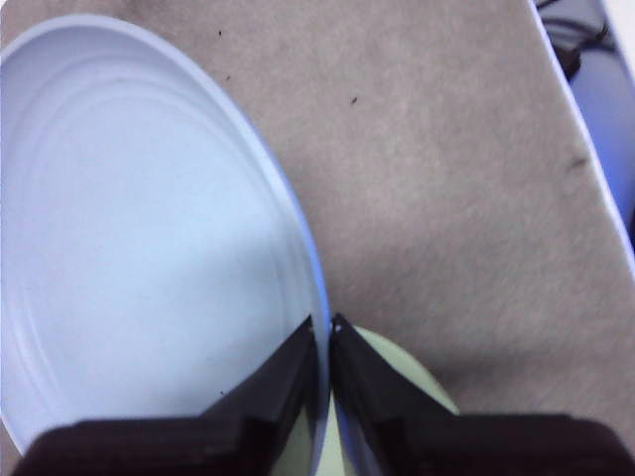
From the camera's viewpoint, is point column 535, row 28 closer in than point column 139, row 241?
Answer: no
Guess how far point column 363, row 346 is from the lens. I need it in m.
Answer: approx. 0.11 meters
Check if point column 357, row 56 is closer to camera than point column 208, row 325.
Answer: no
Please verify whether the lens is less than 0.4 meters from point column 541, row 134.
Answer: yes
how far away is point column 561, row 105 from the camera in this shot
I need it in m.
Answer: approx. 0.26 meters
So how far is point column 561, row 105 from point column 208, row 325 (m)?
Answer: approx. 0.23 meters
